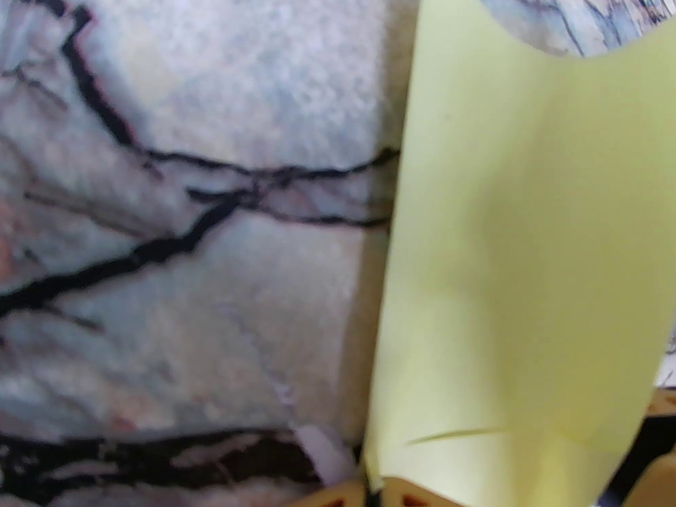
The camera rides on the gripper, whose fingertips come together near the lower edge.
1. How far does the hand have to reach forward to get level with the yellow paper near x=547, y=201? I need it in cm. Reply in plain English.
The fingertips would come level with the yellow paper after a forward move of 3.3 centimetres.
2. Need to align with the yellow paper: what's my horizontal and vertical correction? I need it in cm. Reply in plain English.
To center the yellow paper on the tool axis, the gripper moves 4.8 centimetres right and 5.1 centimetres up.
